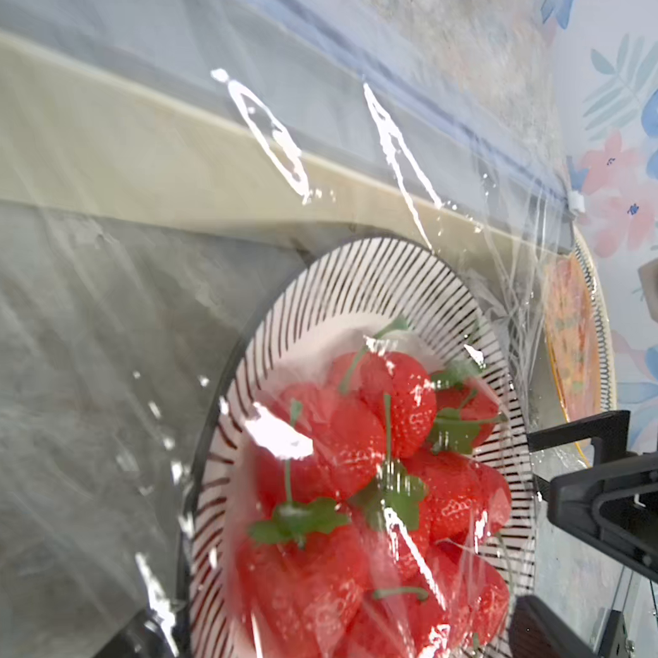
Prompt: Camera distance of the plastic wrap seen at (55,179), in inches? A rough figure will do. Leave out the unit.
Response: 4

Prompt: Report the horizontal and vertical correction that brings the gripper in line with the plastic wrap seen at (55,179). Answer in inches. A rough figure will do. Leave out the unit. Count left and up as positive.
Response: 3, 3

